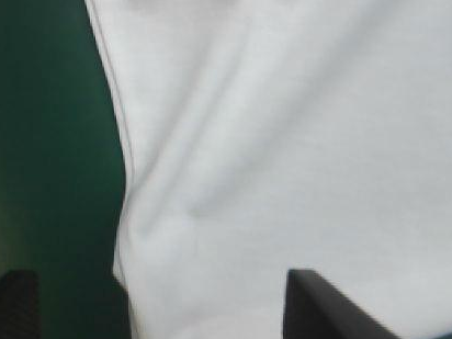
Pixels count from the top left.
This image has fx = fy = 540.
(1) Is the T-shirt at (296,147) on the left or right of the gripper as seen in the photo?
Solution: right
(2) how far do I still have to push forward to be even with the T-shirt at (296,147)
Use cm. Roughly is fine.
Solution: about 10 centimeters
